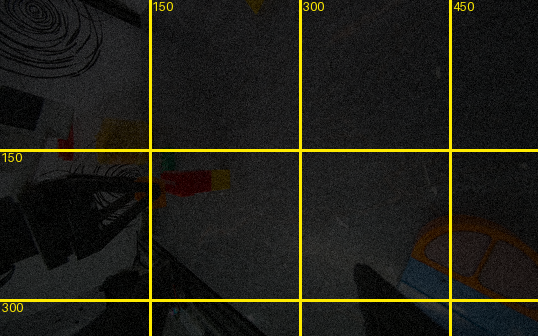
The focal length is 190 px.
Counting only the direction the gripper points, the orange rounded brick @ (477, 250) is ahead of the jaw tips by 2 cm.
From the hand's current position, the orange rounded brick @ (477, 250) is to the right.
